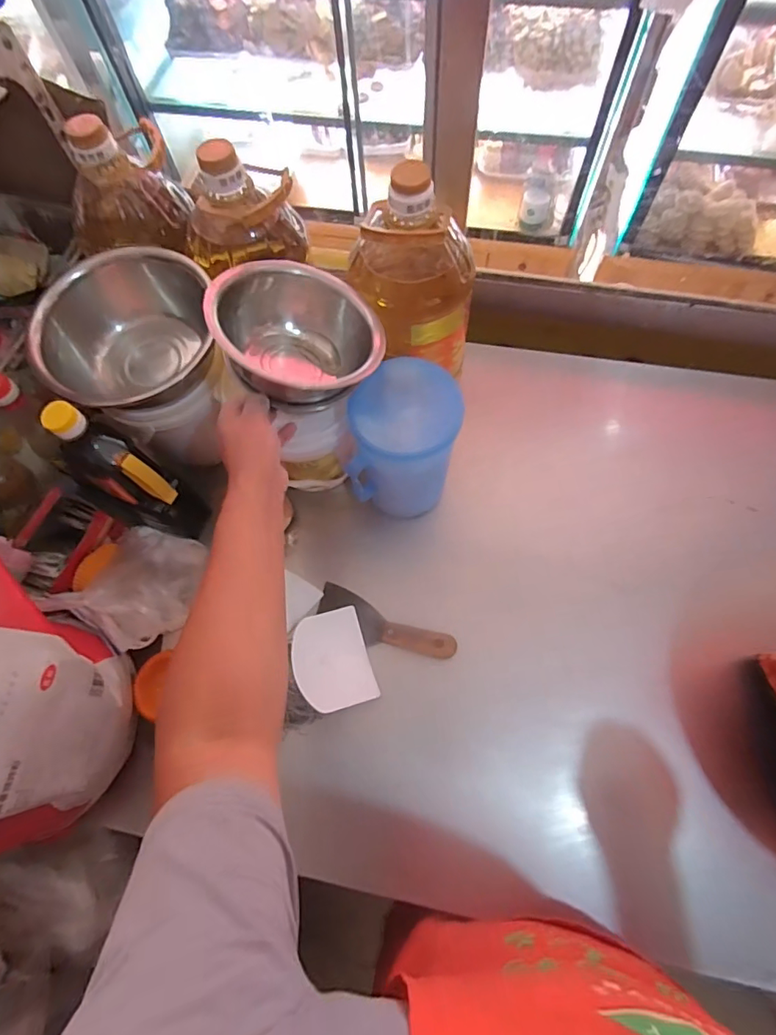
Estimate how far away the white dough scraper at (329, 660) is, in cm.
64.3
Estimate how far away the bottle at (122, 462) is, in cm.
60.1
